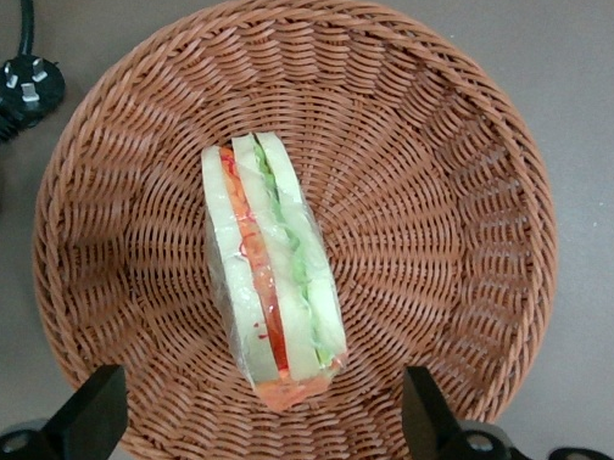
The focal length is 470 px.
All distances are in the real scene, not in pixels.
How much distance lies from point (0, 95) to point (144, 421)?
216 millimetres

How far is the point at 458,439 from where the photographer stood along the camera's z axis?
10.8cm

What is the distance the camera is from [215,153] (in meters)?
0.27

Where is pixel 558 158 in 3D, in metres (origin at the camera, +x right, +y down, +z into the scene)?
(0.169, -0.048, 0.317)

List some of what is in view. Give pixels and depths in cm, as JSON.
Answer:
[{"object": "basket", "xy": [459, 168], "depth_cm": 29.1}, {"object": "plug", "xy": [26, 83], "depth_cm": 27.3}, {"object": "sandwich", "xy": [271, 279], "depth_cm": 22.2}]

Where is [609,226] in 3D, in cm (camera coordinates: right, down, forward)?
(20.7, -0.2, 32.3)

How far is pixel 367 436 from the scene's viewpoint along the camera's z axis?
0.975ft

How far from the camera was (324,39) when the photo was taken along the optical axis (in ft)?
0.86

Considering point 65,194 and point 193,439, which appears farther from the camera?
point 193,439

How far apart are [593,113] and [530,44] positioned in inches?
2.50

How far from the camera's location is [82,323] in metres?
0.28

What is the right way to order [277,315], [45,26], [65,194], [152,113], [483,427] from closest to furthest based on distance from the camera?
[483,427], [277,315], [65,194], [152,113], [45,26]

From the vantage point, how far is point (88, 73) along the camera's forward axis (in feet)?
1.00

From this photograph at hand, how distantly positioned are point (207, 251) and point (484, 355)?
0.18m

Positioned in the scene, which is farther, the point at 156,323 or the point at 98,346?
the point at 156,323

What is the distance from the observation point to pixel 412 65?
10.29 inches

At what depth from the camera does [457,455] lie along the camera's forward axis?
0.335 ft

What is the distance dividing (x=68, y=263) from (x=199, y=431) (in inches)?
5.03
